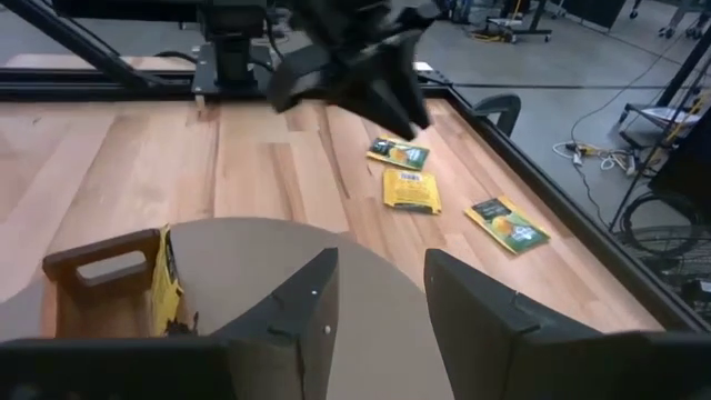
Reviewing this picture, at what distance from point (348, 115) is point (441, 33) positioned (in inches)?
161.69

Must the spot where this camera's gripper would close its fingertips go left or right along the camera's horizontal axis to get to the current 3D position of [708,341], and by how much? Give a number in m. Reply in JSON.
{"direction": "right", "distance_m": 0.025}

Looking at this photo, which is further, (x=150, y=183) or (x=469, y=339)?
(x=150, y=183)

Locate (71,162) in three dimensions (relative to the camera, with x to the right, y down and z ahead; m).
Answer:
(-0.321, -0.045, 0.407)

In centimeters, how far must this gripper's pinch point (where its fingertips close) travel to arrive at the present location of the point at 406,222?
28.3

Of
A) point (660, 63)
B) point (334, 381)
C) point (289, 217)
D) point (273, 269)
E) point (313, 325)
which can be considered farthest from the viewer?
point (660, 63)

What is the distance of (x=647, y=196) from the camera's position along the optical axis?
5.461 feet

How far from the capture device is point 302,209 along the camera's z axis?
388 mm

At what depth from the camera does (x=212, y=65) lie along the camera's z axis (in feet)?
1.948

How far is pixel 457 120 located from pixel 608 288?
1.100 ft

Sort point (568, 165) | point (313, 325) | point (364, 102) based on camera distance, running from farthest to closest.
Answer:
point (568, 165) > point (364, 102) > point (313, 325)

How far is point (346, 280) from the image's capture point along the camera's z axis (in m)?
0.320

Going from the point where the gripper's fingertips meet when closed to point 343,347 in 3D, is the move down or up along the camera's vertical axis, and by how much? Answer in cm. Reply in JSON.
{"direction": "down", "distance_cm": 9.2}

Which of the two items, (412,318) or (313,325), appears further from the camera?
(412,318)

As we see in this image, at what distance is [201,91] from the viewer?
52.3 cm

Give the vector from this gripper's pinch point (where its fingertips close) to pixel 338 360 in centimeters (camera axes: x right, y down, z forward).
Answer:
(-2.1, 9.8, 15.6)

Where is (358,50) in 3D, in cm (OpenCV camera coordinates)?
(0.4, -11.5, 27.2)

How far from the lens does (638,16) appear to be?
5.273 metres

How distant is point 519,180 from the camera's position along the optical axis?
1.556 feet

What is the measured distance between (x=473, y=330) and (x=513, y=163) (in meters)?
0.468

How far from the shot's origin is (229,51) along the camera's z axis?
0.524m

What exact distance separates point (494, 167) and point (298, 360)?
19.34 inches

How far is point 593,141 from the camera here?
8.025 feet

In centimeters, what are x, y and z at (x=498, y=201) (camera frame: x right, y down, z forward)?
(17.4, -0.1, 43.0)

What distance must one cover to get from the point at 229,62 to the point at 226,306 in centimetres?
39.0

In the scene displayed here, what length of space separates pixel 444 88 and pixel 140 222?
1.734ft

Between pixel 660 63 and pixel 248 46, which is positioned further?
pixel 660 63
